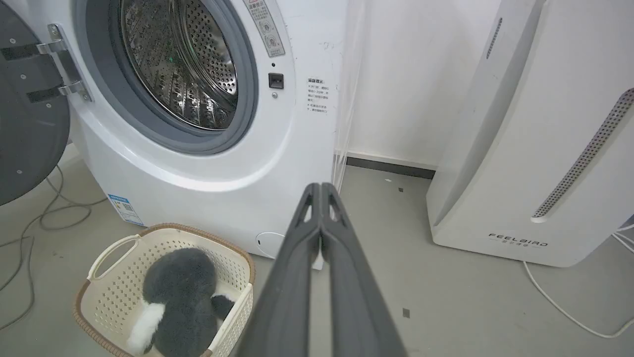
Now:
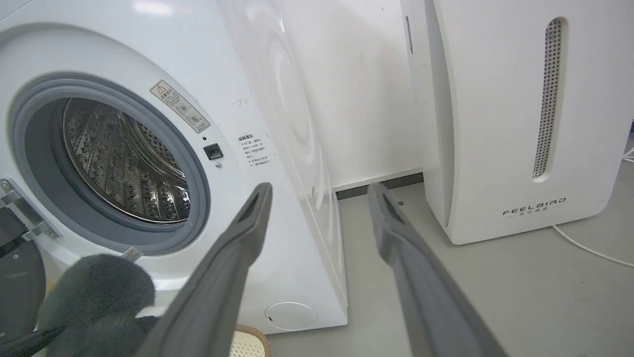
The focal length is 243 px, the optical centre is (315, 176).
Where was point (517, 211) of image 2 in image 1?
[502, 237]
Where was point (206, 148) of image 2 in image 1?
[270, 75]
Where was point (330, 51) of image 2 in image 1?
[406, 16]
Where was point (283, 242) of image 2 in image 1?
[302, 186]
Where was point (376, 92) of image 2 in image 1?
[429, 78]
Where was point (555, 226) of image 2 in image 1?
[525, 262]
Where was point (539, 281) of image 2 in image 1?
[490, 299]
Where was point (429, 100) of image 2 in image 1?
[481, 111]
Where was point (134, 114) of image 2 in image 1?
[214, 12]
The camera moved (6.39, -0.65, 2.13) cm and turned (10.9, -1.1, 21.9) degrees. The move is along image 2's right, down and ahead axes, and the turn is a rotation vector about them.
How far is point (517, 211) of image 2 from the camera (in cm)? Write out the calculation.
In image 1: (502, 237)
Lens distortion: small
Corrected for the turn = (502, 237) rotated by (-10.9, 1.1, -21.9) degrees = (536, 207)
Parallax in x = 536 - 517 = 19 px
Pixels from centre = 536 - 315 = 221 px
Depth = (focal length × move right - pixels from centre × move ahead) / parallax = (243 × 6.39 - 221 × 2.13) / 19 = (1552.77 - 470.73) / 19 = 1082.04 / 19 = 56.9 cm
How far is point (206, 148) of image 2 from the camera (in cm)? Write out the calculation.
In image 1: (270, 75)
Lens distortion: small
Corrected for the turn = (270, 75) rotated by (-10.9, 1.1, -21.9) degrees = (253, 146)
Parallax in x = 253 - 206 = 47 px
Pixels from centre = 253 - 315 = -62 px
Depth = (focal length × move right - pixels from centre × move ahead) / parallax = (243 × 6.39 - (-62) × 2.13) / 47 = (1552.77 - (-132.06)) / 47 = 1684.83 / 47 = 35.8 cm
